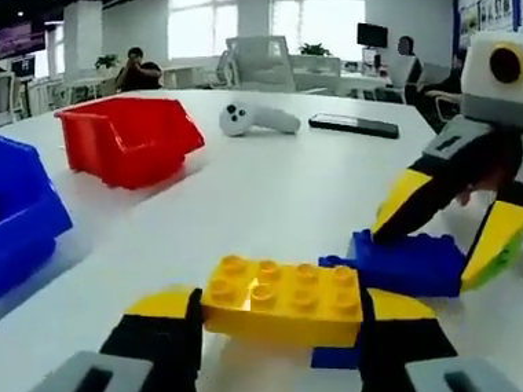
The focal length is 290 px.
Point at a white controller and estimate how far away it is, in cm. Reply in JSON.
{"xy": [240, 117], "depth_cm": 45.1}
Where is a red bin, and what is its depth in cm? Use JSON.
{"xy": [117, 151], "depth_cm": 25.6}
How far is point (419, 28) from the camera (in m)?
3.698
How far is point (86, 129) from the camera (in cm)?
27.4
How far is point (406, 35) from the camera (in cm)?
380.0
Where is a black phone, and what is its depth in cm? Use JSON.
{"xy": [328, 121], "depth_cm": 51.6}
